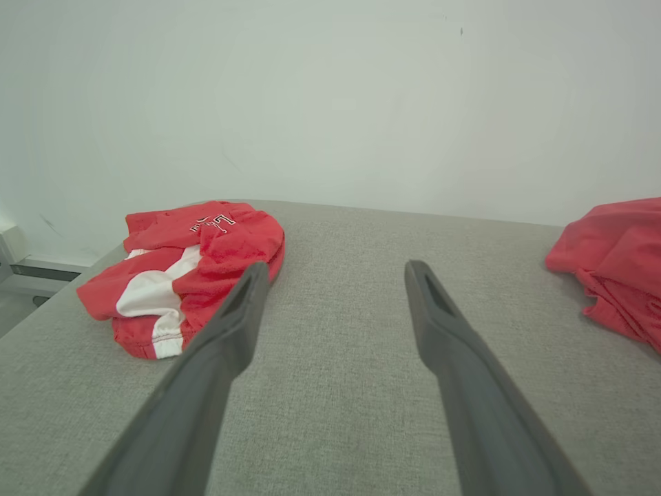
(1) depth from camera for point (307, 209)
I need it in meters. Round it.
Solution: 0.49 m
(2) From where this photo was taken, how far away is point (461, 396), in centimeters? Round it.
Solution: 7 cm
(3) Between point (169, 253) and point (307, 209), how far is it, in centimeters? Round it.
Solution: 22 cm
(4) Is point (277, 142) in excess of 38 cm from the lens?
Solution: Yes
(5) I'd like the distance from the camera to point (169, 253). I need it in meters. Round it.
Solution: 0.31 m
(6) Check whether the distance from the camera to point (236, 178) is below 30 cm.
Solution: No
